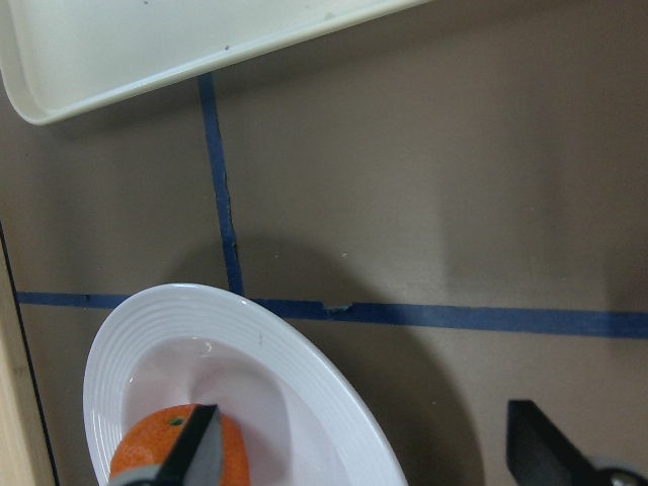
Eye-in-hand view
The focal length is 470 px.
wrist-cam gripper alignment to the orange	3.9 inches to the left / 1.9 inches down
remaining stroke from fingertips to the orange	2.5 inches
